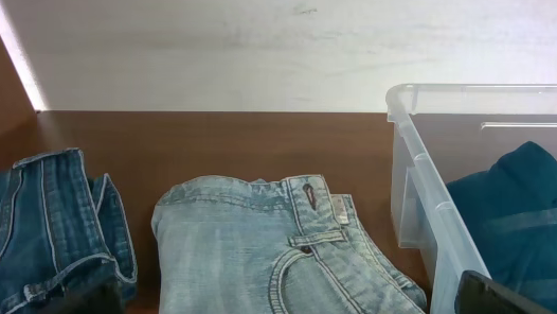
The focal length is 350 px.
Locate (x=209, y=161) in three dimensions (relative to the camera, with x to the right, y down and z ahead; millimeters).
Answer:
(-98, 7, 495)

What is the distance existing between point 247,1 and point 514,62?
1.454 ft

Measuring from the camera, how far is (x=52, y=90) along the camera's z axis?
0.674m

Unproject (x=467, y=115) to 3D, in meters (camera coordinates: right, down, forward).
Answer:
(0.190, -0.042, 0.339)

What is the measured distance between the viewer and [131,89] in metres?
0.653

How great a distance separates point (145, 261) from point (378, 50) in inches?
18.35

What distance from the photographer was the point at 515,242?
0.236m

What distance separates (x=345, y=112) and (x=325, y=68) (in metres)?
0.089

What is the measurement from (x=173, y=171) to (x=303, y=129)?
0.219 meters

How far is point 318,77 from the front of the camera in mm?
603

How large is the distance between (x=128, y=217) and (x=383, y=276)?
0.285m

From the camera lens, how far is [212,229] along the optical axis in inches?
11.78

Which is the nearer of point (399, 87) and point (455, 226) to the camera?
point (455, 226)

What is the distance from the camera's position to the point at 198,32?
0.587 meters

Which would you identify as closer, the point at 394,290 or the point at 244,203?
the point at 394,290

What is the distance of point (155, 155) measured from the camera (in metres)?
0.517

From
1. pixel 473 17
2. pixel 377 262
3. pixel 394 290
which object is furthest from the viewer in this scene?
pixel 473 17

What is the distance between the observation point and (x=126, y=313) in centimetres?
28.5

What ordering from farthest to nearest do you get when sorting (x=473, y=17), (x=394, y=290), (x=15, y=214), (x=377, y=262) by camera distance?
(x=473, y=17) > (x=15, y=214) > (x=377, y=262) > (x=394, y=290)

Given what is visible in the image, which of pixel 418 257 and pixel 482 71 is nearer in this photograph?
pixel 418 257

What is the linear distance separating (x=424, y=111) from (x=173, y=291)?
0.918 ft

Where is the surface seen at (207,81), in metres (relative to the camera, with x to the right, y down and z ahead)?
(-0.128, -0.136, 0.628)

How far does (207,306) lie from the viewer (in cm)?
23.3
